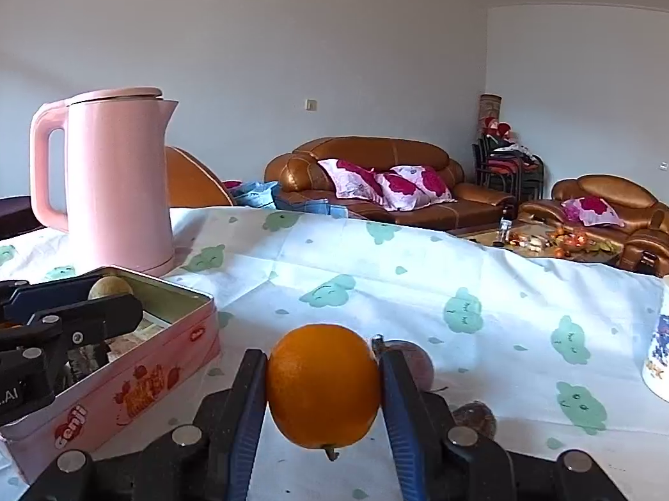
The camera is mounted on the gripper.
**Question:** In the camera's view, which way would the orange at (321, 374) need to slide to line up with the tall pink kettle at (115, 160): left or right?
**Answer:** Left

**Question:** If a finger tracing straight across the picture must touch the tall pink kettle at (115, 160) before the orange at (321, 374), does it start from the right or left?
**Answer:** Left

**Question:** Pushing a blind up over this picture from the bottom, which disappears first: the orange at (321, 374) or the tall pink kettle at (115, 160)?
**Answer:** The orange

**Question:** If a photographer sorted just the tall pink kettle at (115, 160) and the orange at (321, 374) into near and far layers, would the orange at (321, 374) go in the background or the foreground?
**Answer:** The foreground

**Question:** Zoomed in at the top of this image and scrolling down, which of the tall pink kettle at (115, 160) or the orange at (321, 374) comes into view first?
**Answer:** The tall pink kettle

